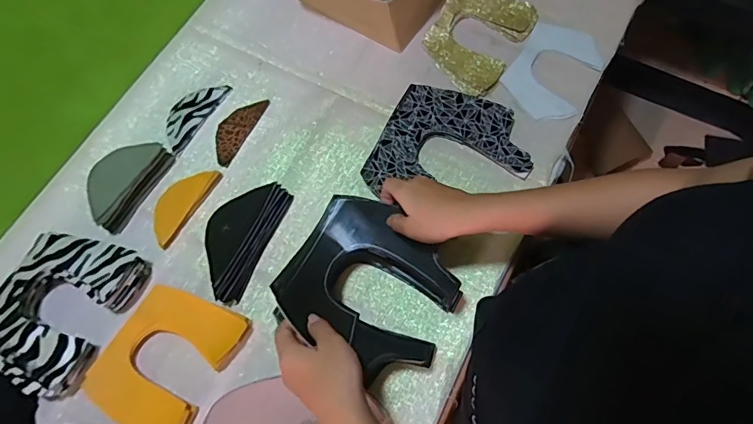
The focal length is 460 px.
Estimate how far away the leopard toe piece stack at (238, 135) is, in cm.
64.8
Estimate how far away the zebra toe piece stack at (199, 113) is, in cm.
65.1
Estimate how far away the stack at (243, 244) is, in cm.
57.3
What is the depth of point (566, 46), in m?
0.673
